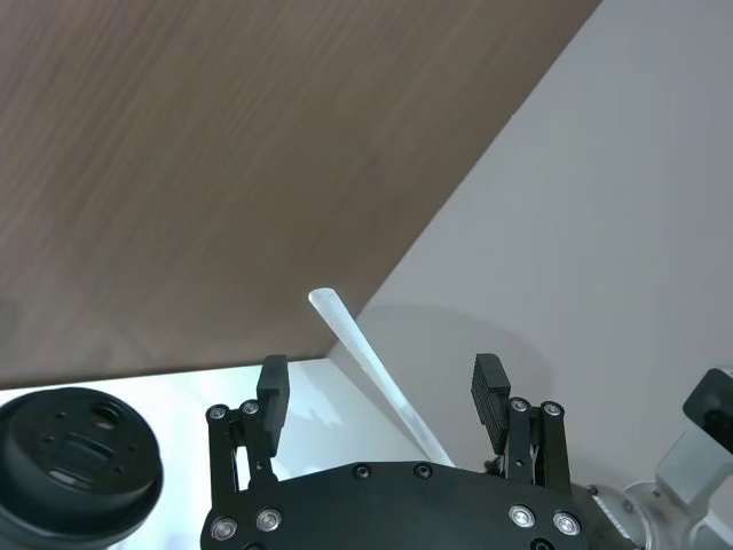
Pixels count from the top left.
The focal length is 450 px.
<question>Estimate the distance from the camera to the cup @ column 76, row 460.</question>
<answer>~22 centimetres.</answer>
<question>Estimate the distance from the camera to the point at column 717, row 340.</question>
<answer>~57 centimetres.</answer>
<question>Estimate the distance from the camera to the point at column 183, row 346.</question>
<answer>~49 centimetres.</answer>
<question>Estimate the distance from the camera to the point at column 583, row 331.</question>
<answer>~65 centimetres.</answer>
